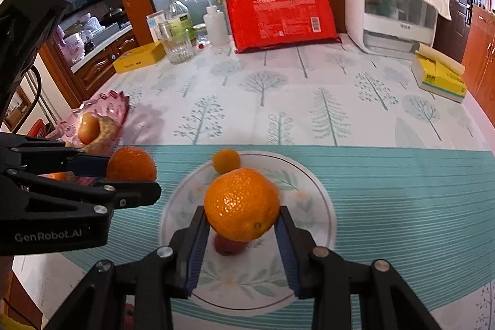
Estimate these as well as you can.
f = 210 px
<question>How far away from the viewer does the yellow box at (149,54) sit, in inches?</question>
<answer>About 22.2 inches.</answer>
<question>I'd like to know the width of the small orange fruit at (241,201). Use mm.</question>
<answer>About 39 millimeters.</answer>
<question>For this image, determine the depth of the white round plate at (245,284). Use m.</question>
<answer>About 0.181 meters.</answer>
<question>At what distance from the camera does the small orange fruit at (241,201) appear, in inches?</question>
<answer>About 3.9 inches.</answer>
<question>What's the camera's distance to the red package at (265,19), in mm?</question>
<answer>About 441 millimeters.</answer>
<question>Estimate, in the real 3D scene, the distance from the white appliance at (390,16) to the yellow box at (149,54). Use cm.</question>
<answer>About 68.6 centimeters.</answer>
